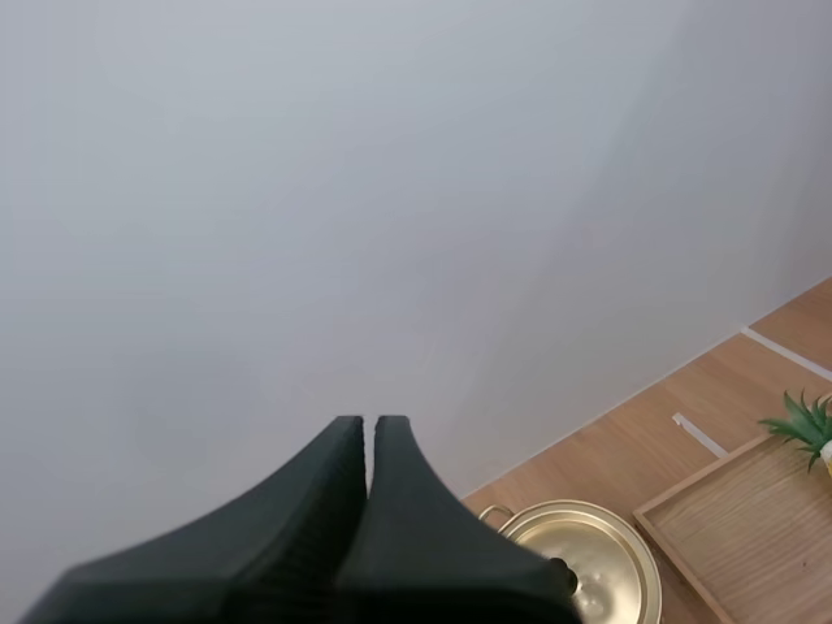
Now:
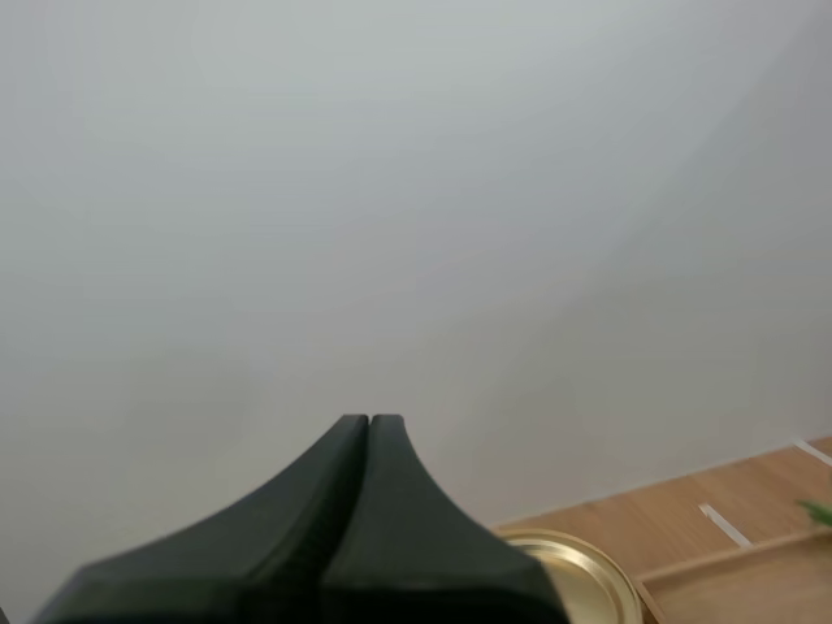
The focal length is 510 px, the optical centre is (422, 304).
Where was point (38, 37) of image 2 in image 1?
out of view
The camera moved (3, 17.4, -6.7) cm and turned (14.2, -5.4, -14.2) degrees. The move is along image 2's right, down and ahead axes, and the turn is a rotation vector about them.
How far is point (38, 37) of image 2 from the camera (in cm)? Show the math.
In image 1: out of view, so can't triangulate
Depth by eye ≈ 33.3 cm
